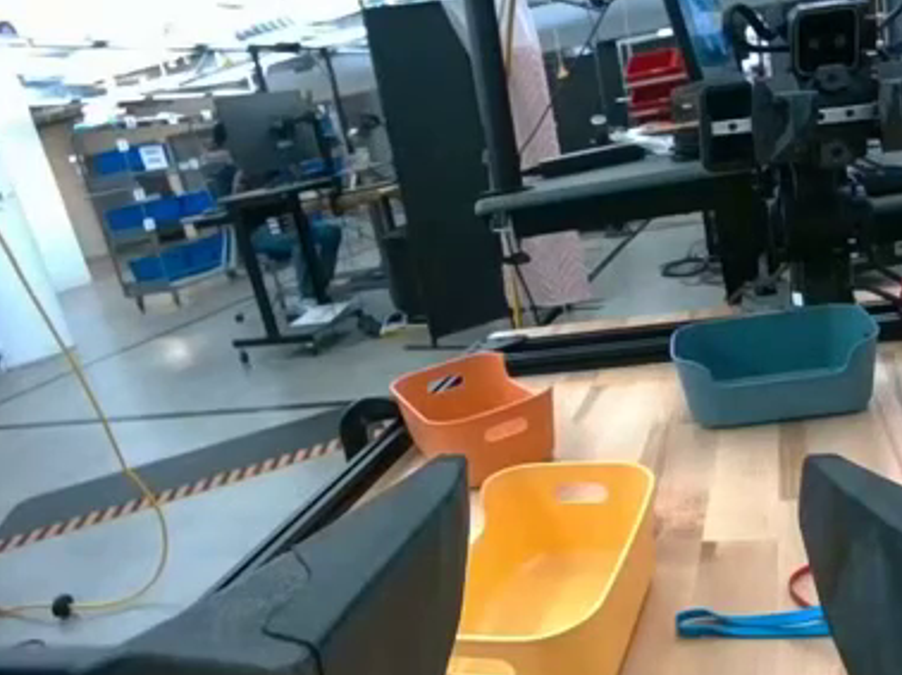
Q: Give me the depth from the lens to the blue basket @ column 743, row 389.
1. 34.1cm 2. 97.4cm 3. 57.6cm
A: 3.
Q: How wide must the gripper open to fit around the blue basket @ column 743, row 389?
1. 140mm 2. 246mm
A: 1.
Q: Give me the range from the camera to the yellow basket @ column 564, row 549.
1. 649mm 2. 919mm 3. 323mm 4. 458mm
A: 4.
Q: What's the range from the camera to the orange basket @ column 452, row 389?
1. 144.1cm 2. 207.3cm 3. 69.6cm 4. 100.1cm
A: 3.
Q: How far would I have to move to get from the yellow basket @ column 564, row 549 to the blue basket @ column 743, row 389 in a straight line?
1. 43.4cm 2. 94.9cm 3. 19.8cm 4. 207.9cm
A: 3.
